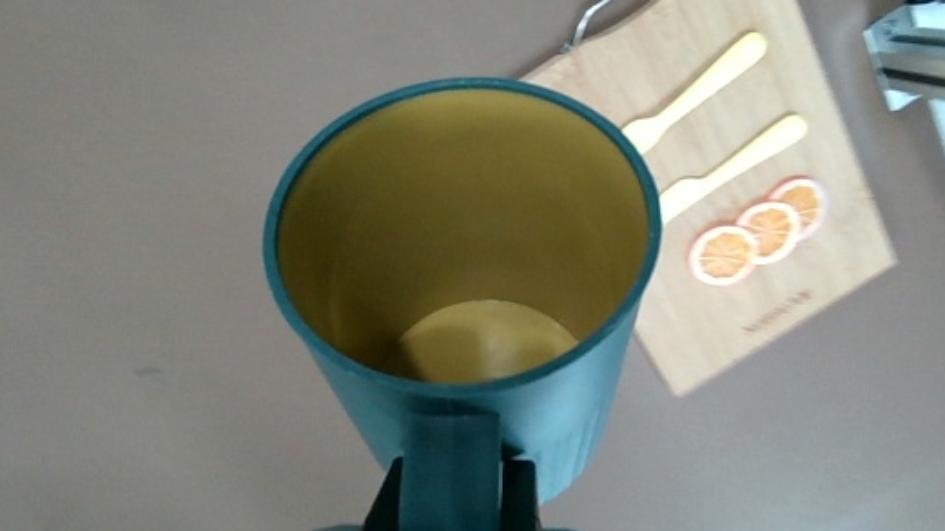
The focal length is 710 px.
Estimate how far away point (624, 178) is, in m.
0.152
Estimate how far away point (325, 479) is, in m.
0.645
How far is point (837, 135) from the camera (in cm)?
59.3
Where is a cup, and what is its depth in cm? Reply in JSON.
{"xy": [465, 231], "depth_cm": 19.6}
